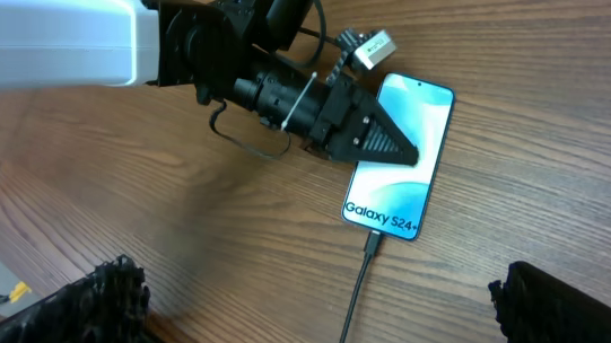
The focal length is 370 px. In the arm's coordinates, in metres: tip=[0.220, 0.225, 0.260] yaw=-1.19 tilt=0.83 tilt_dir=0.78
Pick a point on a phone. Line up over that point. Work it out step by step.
Phone: at (389, 192)
Spot straight below the gripper: (444, 271)
Gap right in the picture ~ -0.045 m
Gap up in the picture ~ 0.074 m
Picture right, in the arm's axes = (cos(yaw), sin(yaw)) = (cos(-1.19), sin(-1.19)) = (0.372, -0.928)
Picture up, in the arm's axes = (-sin(yaw), cos(yaw)) = (0.928, 0.372)
Move = gap right * picture right + gap up * picture up = -0.045 * (0.372, -0.928) + 0.074 * (0.928, 0.372) = (0.052, 0.069) m
Goal = tip + move = (0.220, 0.225) + (0.052, 0.069) = (0.272, 0.294) m
Distance to move = sqrt(0.052**2 + 0.069**2) = 0.086 m
Already lined up (within 0.02 m)? 0.086 >= 0.02, so no
